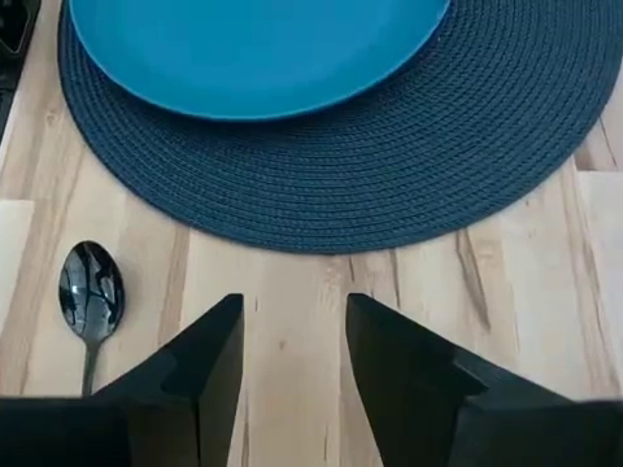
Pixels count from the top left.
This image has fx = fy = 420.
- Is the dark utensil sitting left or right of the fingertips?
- Left.
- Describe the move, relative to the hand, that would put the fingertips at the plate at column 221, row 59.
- Left: 0.032 metres, up: 0.069 metres, forward: 0.214 metres.
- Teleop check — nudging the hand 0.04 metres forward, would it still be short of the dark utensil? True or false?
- True.
